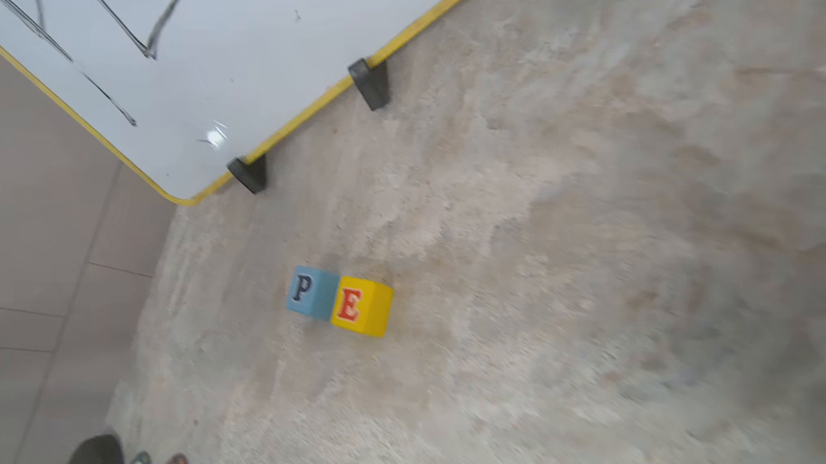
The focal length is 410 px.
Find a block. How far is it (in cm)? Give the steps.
Location: (362, 305)
Opposite edges: (335, 299), (389, 312)
Size in pixels = √((389 − 335)² + (312 − 299)²) = 56 px
Real size ≈ 3.5 cm
Depth = focal length × real size / size in pixels = 410 × 3.5 / 56 = 25.6 cm
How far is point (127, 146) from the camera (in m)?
0.359
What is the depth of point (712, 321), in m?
0.161
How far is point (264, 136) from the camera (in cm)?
33.3
